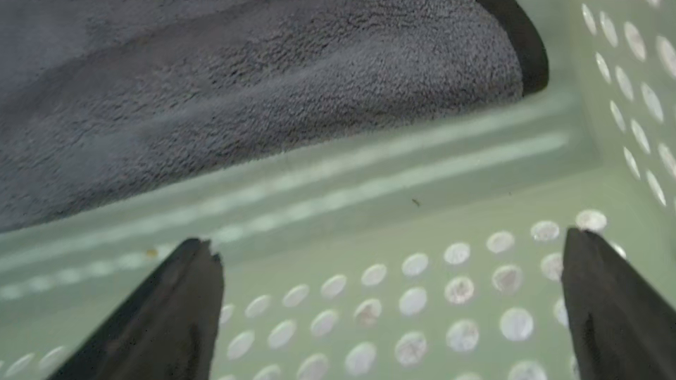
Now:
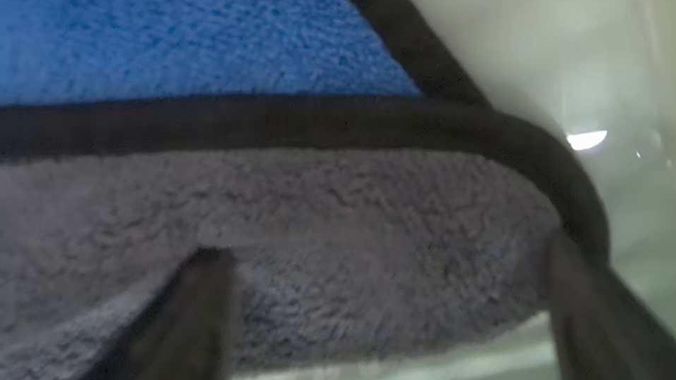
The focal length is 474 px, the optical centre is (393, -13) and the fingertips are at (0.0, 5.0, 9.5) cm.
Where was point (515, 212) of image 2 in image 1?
[472, 20]
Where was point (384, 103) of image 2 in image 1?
out of view
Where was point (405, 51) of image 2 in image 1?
out of view
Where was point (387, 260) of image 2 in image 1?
[404, 45]
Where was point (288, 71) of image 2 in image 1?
out of view
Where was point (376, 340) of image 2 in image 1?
[396, 95]
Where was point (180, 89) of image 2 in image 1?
out of view
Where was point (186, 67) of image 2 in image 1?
out of view
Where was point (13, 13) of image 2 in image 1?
out of view
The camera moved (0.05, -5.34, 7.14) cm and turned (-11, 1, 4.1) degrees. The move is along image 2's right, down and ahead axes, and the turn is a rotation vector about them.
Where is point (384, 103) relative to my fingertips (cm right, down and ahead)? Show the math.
Same point in image 1: out of view, so can't triangulate
Depth by eye ≈ 8.1 cm
Right of the camera = (x − centre x) × depth ÷ focal length = (384 − 393) × 8.1 ÷ 474 = -0.2 cm
Down from the camera = (y − centre y) × depth ÷ focal length = (103 − (-13)) × 8.1 ÷ 474 = 2.0 cm
From the fingertips = (right, down, depth) − fingertips = (-0.2, 2.0, 8.1) − (0.0, 5.0, 9.5) = (-0.2, -3.0, -1.4) cm
Is that point where the fingertips would close? no
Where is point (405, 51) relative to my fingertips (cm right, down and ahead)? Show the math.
Same point in image 1: out of view, so can't triangulate
Depth by eye ≈ 8.0 cm
Right of the camera = (x − centre x) × depth ÷ focal length = (405 − 393) × 8.0 ÷ 474 = 0.2 cm
Down from the camera = (y − centre y) × depth ÷ focal length = (51 − (-13)) × 8.0 ÷ 474 = 1.1 cm
From the fingertips = (right, down, depth) − fingertips = (0.2, 1.1, 8.0) − (0.0, 5.0, 9.5) = (0.2, -3.9, -1.5) cm
Is that point where the fingertips would close? no
